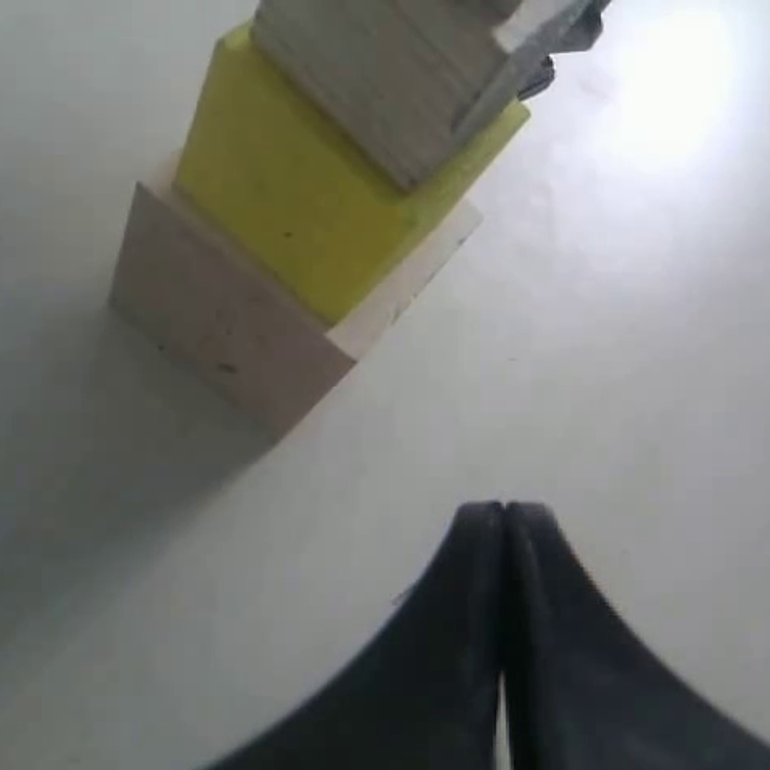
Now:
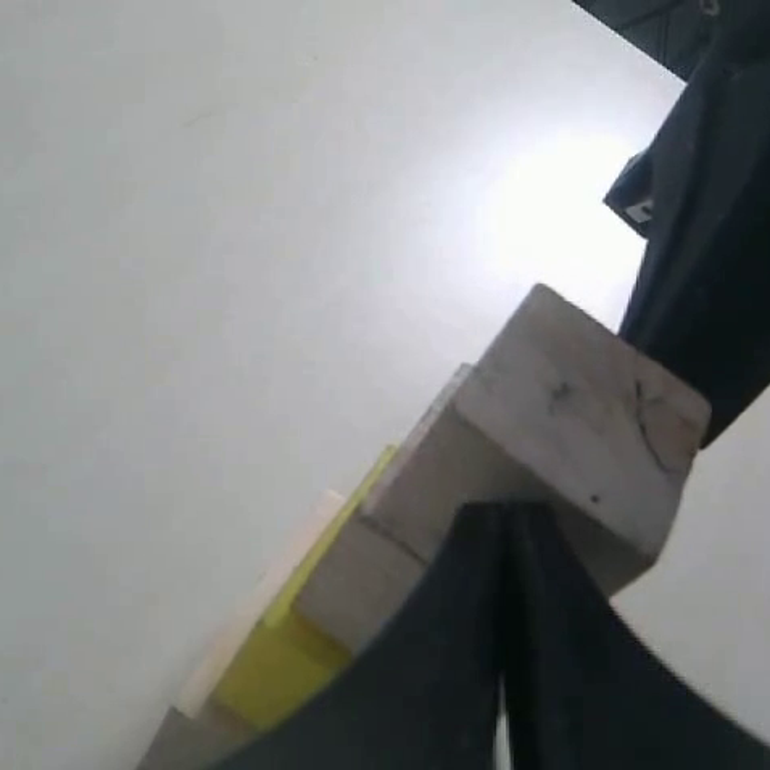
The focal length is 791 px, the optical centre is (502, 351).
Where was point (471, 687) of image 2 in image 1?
on the gripper
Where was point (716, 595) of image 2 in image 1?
[690, 350]
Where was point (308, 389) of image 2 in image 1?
hidden
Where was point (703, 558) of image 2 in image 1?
[687, 317]
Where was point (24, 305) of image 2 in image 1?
out of view
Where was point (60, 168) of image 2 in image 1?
out of view
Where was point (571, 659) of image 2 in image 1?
on the gripper
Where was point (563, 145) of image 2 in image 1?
out of view
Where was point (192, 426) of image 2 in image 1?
[204, 44]
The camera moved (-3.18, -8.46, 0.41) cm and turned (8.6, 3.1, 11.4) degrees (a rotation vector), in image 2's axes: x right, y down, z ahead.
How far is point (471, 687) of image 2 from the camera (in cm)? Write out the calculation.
In image 1: it moves with the camera, so can't triangulate
Depth ~ 7.2 cm
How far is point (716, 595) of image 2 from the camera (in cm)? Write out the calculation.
In image 1: (690, 350)
Lens distortion: small
With the camera's turn undone = (690, 350) rotated by (-8.6, -3.1, -11.4) degrees = (655, 435)
Shift in y = 435 - 595 = -160 px
Pixels from centre = 435 - 351 = 84 px
Depth = (focal length * move down - pixels from centre * move ahead) / shift = (791 * (-8.46) - 84 * 0.41) / (-160) = (-6691.86 - 34.44) / (-160) = -6726.3 / (-160) = 42.0 cm
